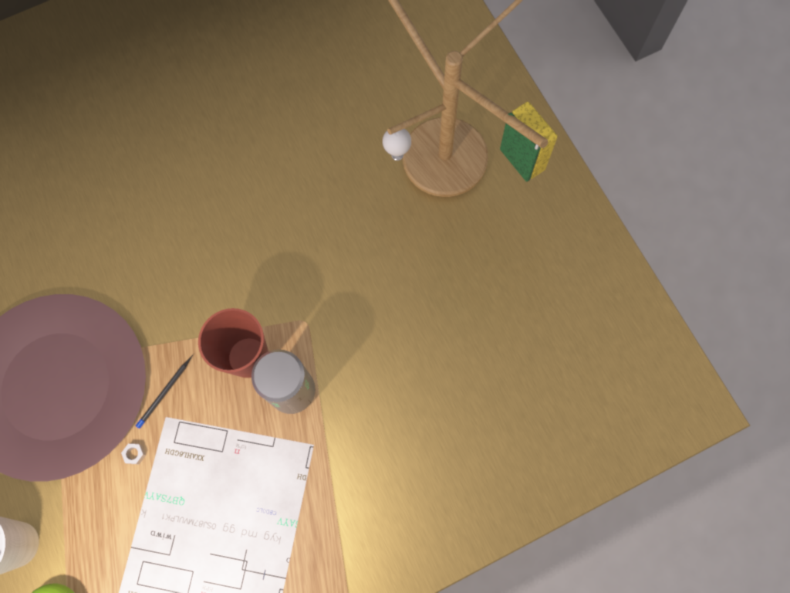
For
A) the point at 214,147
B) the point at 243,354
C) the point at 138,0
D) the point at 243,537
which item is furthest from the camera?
the point at 138,0

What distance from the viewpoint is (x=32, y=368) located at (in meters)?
1.071

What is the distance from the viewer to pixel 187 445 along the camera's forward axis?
1.040 meters

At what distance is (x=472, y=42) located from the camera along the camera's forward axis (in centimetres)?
89.8

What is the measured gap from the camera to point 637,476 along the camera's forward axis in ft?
3.342

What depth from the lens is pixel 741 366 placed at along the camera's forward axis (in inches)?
69.42

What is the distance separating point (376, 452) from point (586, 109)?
49.82 inches

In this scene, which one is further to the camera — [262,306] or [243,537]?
[262,306]

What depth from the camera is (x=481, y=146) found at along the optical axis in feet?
3.752

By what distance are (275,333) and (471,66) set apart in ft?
1.706

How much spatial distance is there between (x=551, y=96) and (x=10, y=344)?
1429 millimetres

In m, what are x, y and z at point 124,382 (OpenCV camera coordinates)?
(-0.376, 0.119, 1.056)

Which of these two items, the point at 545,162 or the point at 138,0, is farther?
the point at 138,0

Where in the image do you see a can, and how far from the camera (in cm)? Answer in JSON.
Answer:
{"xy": [283, 381], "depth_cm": 93.9}

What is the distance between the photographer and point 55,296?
1.088 metres

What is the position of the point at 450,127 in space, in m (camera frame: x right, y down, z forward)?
(0.076, -0.232, 1.044)

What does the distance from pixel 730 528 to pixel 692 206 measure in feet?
2.493

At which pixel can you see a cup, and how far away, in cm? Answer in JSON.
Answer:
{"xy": [232, 342], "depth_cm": 106.4}

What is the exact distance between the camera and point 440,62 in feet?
3.941
